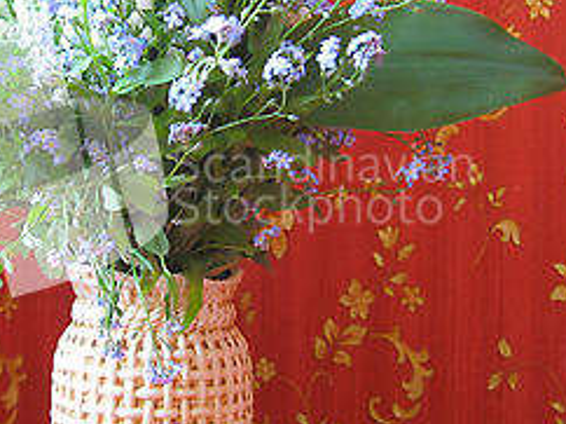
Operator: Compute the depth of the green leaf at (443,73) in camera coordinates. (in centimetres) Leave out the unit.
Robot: 84.1
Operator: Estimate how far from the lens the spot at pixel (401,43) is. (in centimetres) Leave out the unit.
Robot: 85.3
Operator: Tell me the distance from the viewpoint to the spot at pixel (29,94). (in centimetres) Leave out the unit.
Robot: 79.9
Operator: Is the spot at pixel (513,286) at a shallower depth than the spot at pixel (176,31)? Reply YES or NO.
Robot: NO
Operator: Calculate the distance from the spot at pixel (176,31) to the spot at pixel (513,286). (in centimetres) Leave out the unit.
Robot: 57.6
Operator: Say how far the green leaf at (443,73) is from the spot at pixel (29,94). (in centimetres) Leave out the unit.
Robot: 22.8
